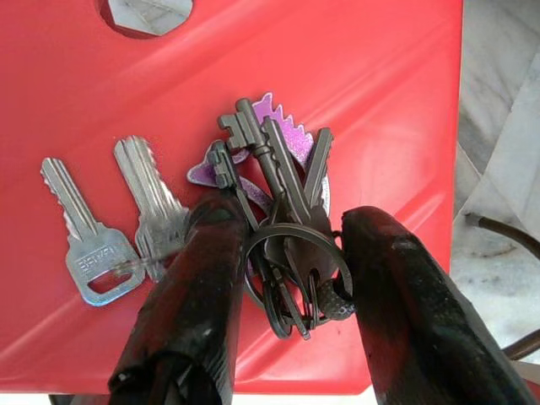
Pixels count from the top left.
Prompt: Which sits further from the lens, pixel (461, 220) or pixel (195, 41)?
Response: Pixel (461, 220)

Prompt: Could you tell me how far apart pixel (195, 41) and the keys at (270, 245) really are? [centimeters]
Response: 7.4 cm

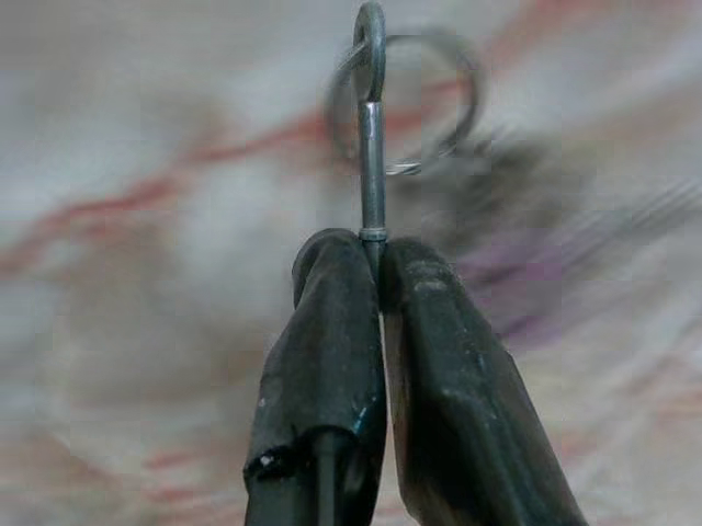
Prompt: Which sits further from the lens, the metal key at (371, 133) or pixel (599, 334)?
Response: Pixel (599, 334)

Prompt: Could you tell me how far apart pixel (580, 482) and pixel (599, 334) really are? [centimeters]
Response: 10.8 cm

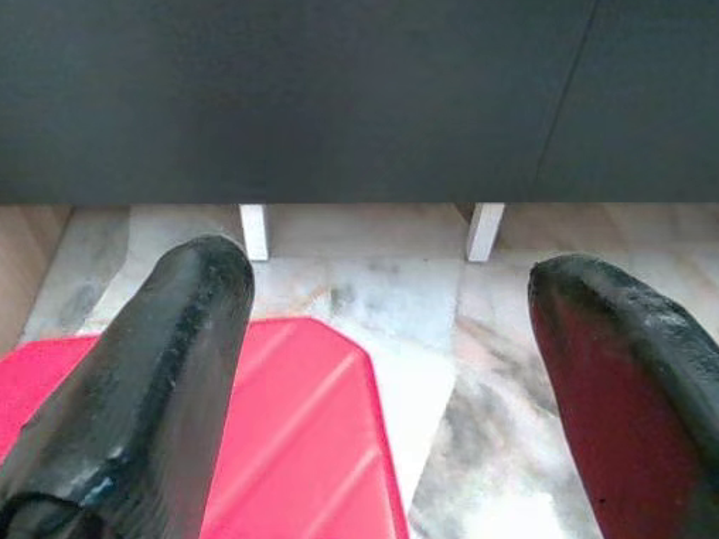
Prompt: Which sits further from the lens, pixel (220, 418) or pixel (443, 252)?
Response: Pixel (443, 252)

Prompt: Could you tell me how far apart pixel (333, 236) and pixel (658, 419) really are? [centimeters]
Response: 102.3 cm

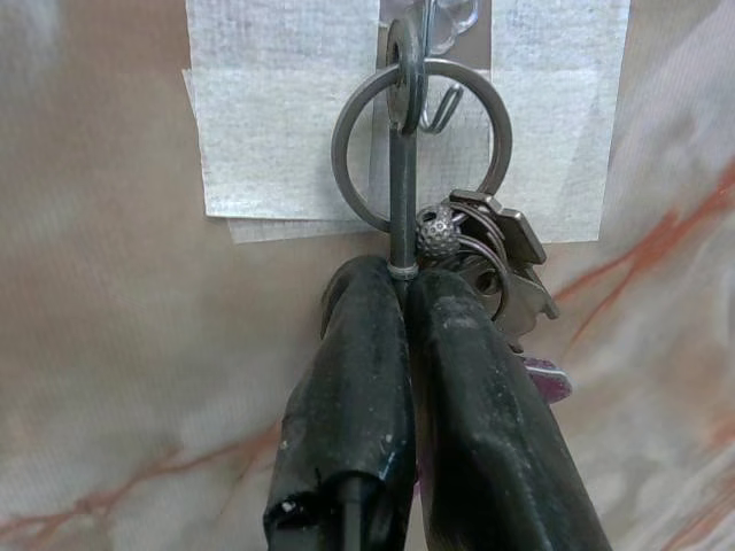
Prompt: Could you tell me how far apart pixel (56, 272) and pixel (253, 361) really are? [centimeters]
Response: 4.7 cm

